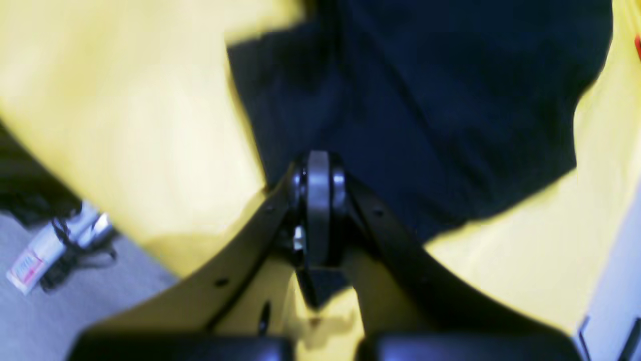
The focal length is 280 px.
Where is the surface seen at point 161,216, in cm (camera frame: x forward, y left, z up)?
(14.8, 8.6, -1.9)

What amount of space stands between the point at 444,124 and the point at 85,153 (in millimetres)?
220

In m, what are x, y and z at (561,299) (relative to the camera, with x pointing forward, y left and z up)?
(0.304, -0.269, -0.133)

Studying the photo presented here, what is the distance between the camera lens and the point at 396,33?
0.614ft

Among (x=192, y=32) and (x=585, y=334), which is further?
(x=585, y=334)

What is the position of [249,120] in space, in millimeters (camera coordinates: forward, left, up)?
(158, 42, 35)

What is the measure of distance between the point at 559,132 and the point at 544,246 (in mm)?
119

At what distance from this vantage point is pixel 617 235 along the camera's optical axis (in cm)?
35.4

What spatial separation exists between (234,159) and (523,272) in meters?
0.295

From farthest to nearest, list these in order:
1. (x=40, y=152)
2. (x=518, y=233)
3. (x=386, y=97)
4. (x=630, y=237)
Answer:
(x=630, y=237)
(x=518, y=233)
(x=386, y=97)
(x=40, y=152)

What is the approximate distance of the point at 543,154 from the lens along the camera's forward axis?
26.7 centimetres

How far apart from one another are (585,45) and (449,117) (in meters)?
0.222

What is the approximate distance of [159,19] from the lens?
0.461ft

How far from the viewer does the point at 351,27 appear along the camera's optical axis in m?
0.173

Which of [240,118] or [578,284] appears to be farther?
[578,284]

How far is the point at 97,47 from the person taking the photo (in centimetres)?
13.1

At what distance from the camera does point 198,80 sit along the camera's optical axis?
150 mm

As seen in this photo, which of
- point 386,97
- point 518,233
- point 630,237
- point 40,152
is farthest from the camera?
point 630,237

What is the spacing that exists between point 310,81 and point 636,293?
576 millimetres

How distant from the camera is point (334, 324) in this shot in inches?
7.54

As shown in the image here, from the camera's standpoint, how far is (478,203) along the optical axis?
23.6 cm

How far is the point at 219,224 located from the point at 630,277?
1.830ft

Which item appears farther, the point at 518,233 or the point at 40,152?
the point at 518,233
